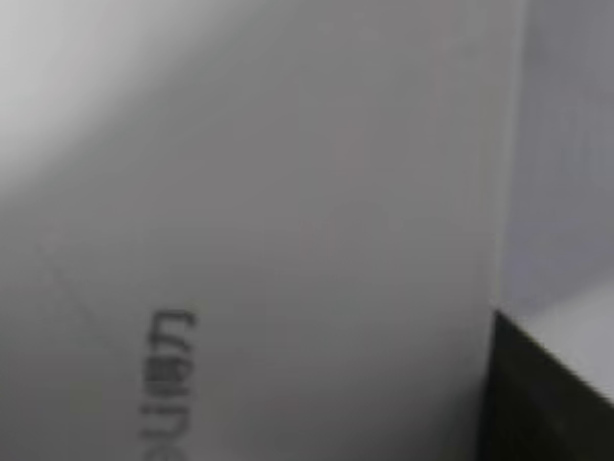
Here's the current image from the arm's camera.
Please tell me the depth of the eraser @ column 168, row 103 as seen from the camera. No need to be exact. Don't use digits. Answer: eighty-seven millimetres
is the camera less than 50 millimetres away from point column 330, row 291
True or false? Answer: false
I'd like the distance from the camera to point column 416, row 126. No need to be exact. Don't use digits. Answer: ninety-one millimetres
Please give distance of point column 330, row 291 from the eraser @ column 168, row 103. No need to be exact. Don't use digits. Answer: twenty-three millimetres
What's the camera's distance to point column 252, row 447? No need to be exact. Don't use digits. Answer: ninety-eight millimetres
Can you estimate how far point column 252, row 447 is from point column 3, row 31? No need to be exact. Don't use digits. Answer: forty-six millimetres
What is the depth value of point column 5, row 447? No need to be exact. Don't use digits. Answer: ninety-six millimetres
